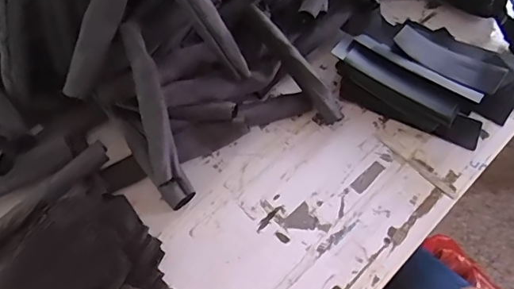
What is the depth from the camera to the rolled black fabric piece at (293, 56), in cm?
61.1
